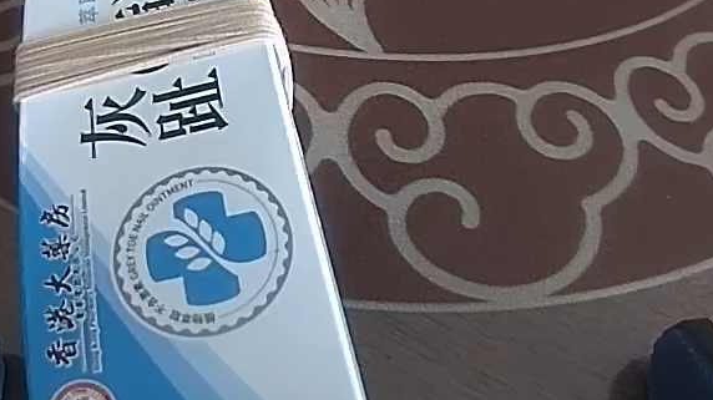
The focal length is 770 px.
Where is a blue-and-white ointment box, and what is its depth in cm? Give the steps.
Location: (172, 156)
Edges: (16, 180), (296, 129)
Size in pixels = √((296 − 16)² + (180 − 129)²) = 285 px
Physical size ≈ 4.2 cm
Depth = focal length × physical size / size in pixels = 770 × 4.2 / 285 = 11.3 cm
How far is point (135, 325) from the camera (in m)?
0.09
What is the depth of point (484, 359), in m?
0.12
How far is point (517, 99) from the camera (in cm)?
14.5
